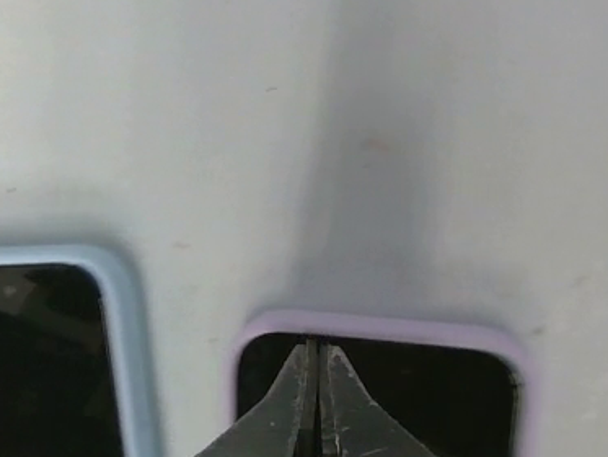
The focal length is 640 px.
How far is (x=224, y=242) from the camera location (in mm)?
161

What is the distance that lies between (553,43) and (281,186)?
0.07 m

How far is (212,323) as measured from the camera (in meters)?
0.16

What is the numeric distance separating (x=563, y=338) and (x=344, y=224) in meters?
0.06

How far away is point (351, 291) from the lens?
15.6 centimetres

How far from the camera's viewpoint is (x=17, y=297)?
0.533 ft

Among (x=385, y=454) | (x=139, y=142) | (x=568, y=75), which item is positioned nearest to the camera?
(x=385, y=454)

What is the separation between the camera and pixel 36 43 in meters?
0.16

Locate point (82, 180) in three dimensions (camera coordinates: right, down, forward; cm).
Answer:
(-5.7, -1.2, 16.7)

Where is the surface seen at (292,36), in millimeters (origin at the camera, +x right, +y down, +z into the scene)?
(-2, -44, 151)

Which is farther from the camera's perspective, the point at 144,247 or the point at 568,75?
the point at 144,247

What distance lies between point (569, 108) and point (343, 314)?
0.07 m

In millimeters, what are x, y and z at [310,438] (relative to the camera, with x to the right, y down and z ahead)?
(1, 30, 90)

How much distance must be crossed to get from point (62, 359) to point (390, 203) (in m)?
0.09

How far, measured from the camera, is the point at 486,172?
146 mm

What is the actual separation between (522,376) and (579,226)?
3.7 cm

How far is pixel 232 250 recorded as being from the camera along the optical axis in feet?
0.53

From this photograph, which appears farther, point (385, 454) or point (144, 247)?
point (144, 247)

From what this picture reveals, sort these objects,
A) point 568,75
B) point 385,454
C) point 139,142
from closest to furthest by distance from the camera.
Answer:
point 385,454
point 568,75
point 139,142

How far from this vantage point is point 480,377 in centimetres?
14.3

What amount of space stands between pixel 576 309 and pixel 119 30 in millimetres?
127

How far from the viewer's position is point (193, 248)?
0.16 m

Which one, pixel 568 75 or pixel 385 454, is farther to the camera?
pixel 568 75
